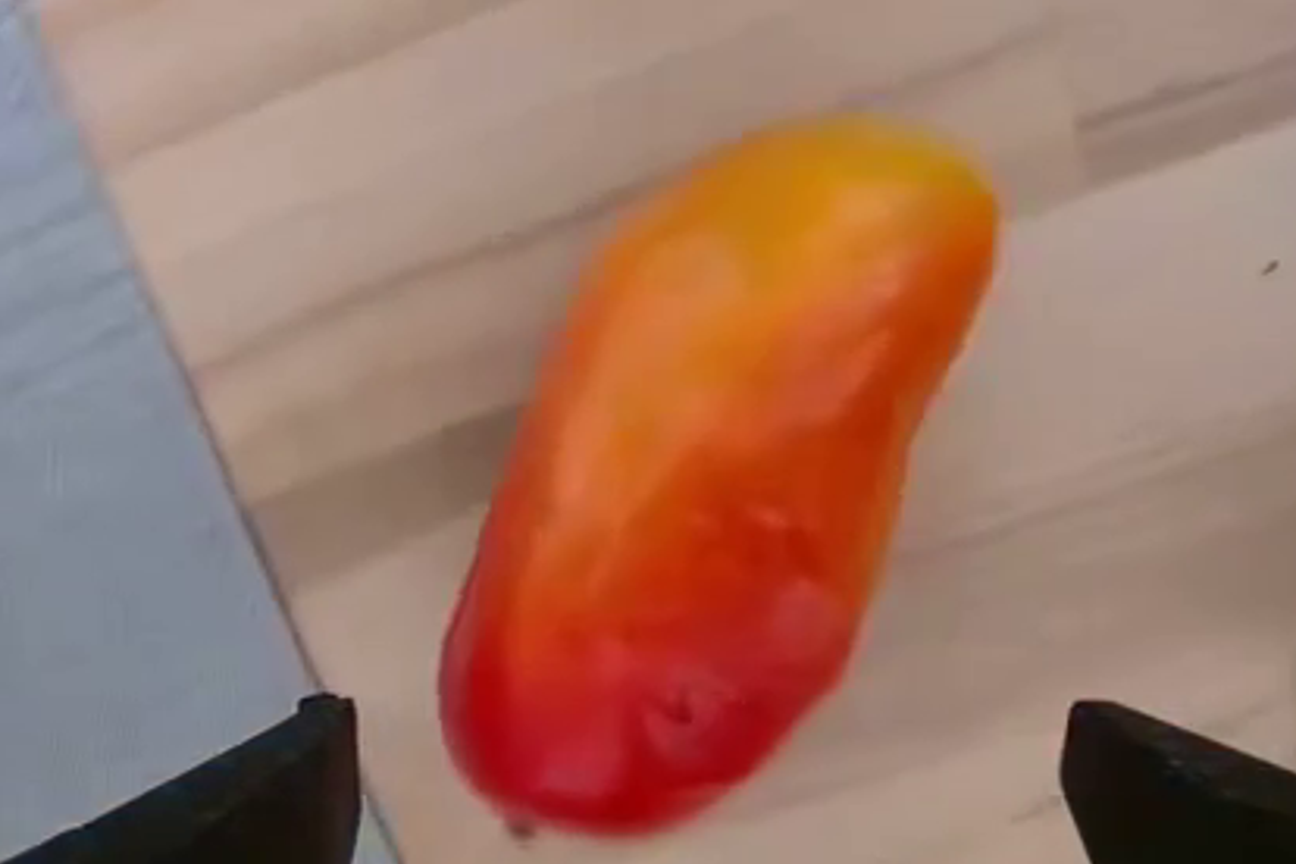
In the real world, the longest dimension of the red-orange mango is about 4.4 in.
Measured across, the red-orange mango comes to 2.2 in.
